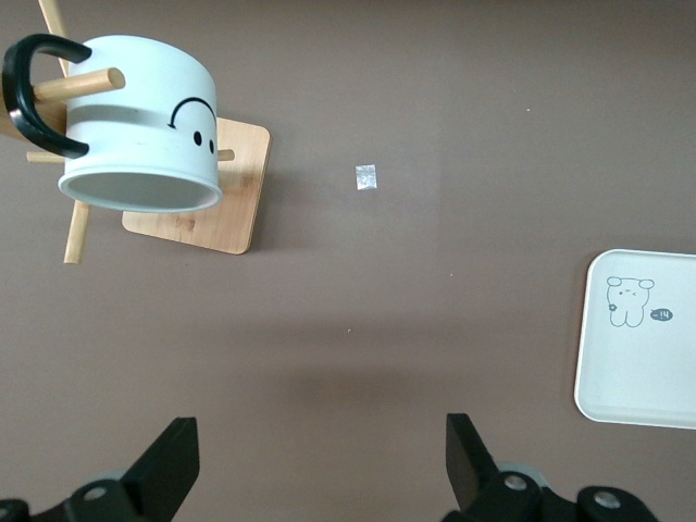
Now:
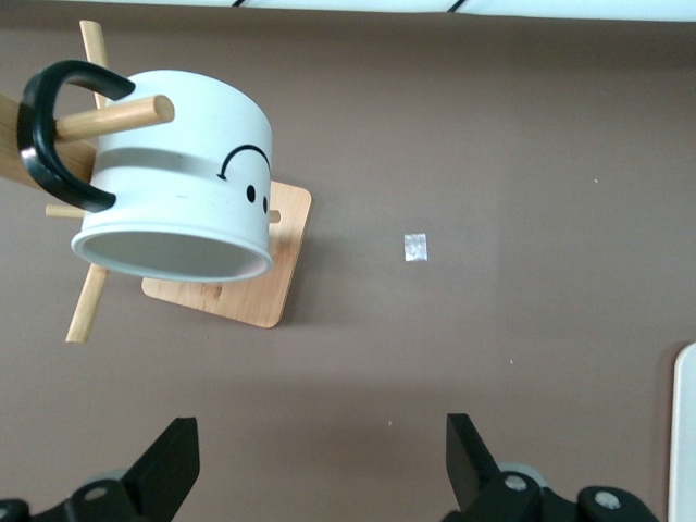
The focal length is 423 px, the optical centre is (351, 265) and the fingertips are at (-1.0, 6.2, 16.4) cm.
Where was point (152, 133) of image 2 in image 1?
[110, 94]
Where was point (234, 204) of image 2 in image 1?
[184, 148]
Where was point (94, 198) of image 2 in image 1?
[71, 147]
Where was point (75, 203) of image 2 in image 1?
[56, 152]
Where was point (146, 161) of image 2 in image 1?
[108, 116]
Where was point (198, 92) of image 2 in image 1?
[144, 55]
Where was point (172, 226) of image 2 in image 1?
[135, 167]
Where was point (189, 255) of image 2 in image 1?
[153, 190]
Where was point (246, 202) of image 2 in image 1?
[194, 145]
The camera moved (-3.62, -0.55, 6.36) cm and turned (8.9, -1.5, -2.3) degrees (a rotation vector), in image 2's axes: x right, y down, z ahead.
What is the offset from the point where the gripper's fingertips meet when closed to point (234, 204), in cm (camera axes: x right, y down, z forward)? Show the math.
Same point in image 1: (184, 148)
Lens distortion: small
Corrected for the turn = (184, 148) rotated by (-8.9, 1.5, 2.3) degrees = (205, 211)
Parallax in x = 205 − 234 = -29 px
Pixels from centre = 205 − 351 = -146 px
Depth = (focal length × move right − pixels from centre × move ahead) / parallax = (423 × (-3.62) − (-146) × 6.36) / (-29) = (-1531.26 − (-928.56)) / (-29) = -602.7 / (-29) = 20.8 cm
Right of the camera = (x − centre x) × depth / focal length = (234 − 351) × 20.8 / 423 = -5.8 cm
Down from the camera = (y − centre y) × depth / focal length = (204 − 265) × 20.8 / 423 = -3.0 cm
Offset = (right, down, depth) − fingertips = (-5.8, -3.0, 20.8) − (-1.0, 6.2, 16.4) = (-4.8, -9.2, 4.4) cm
Would closing now pinch that exact spot? no
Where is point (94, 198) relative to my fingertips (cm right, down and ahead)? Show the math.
Same point in image 1: (71, 147)
Lens distortion: small
Corrected for the turn = (71, 147) rotated by (-8.9, 1.5, 2.3) degrees = (99, 206)
Parallax in y = 206 − 198 = 8 px, too small to triangulate
Depth ≈ 17.4 cm
Right of the camera = (x − centre x) × depth / focal length = (94 − 351) × 17.4 / 423 = -10.6 cm
Down from the camera = (y − centre y) × depth / focal length = (198 − 265) × 17.4 / 423 = -2.8 cm
Offset = (right, down, depth) − fingertips = (-10.6, -2.8, 17.4) − (-1.0, 6.2, 16.4) = (-9.6, -9.0, 1.0) cm
Would closing now pinch that exact spot? no
